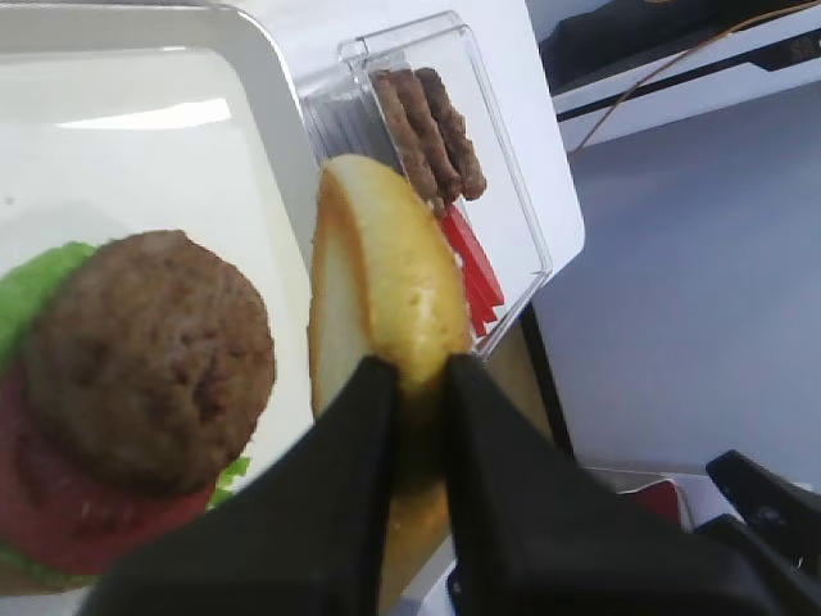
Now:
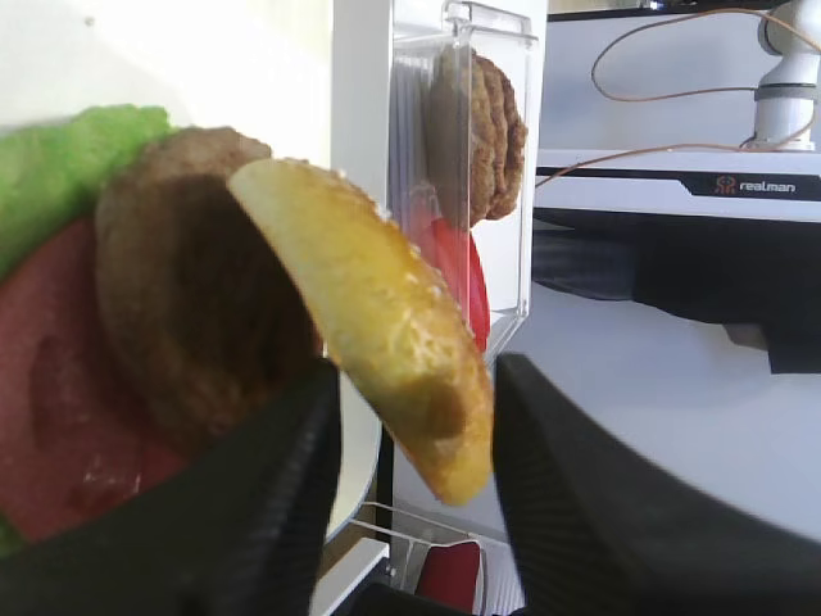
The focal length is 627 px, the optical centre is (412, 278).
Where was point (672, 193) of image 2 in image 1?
[747, 76]
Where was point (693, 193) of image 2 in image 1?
[769, 69]
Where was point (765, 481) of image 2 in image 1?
out of view
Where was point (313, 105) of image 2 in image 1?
[247, 175]
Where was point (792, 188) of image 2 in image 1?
out of view
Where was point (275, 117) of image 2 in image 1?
[210, 200]
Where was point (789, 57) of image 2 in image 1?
out of view
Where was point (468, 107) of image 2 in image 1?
[384, 124]
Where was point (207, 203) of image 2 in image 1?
[104, 312]
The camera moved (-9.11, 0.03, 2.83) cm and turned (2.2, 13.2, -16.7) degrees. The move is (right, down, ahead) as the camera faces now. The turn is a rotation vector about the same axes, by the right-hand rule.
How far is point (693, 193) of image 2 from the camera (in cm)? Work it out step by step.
Same point in image 1: (769, 69)
Lens distortion: small
Without the rotation = (769, 69) rotated by (-2.2, -13.2, 16.7) degrees = (632, 194)
Parallax in x = 632 - 693 = -61 px
Pixels from centre = 632 - 412 = 220 px
Depth = (focal length · move right - pixels from centre · move ahead) / parallax = (627 · (-9.11) - 220 · 2.83) / (-61) = (-5711.97 - 622.6) / (-61) = -6334.57 / (-61) = 103.8 cm
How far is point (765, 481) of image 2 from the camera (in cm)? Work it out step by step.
Same point in image 1: out of view, so can't triangulate
Depth by eye ≈ 141.3 cm
